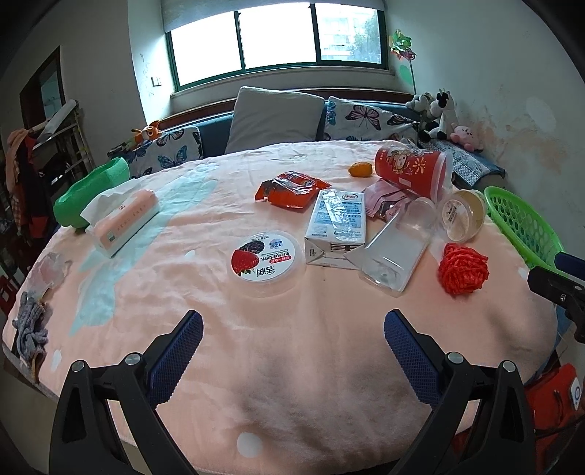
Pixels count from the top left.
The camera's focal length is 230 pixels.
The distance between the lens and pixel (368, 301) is 21 cm.
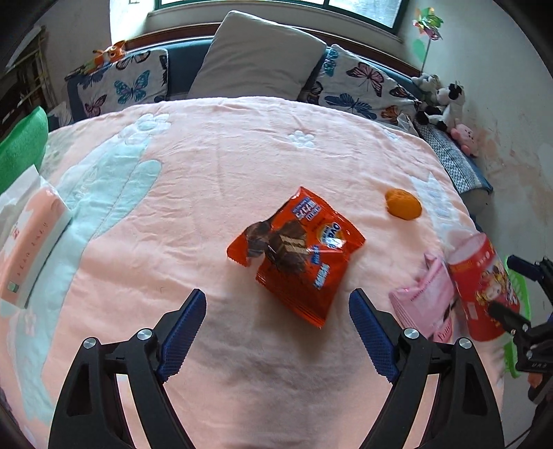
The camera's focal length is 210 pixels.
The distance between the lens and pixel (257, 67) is 70 cm.
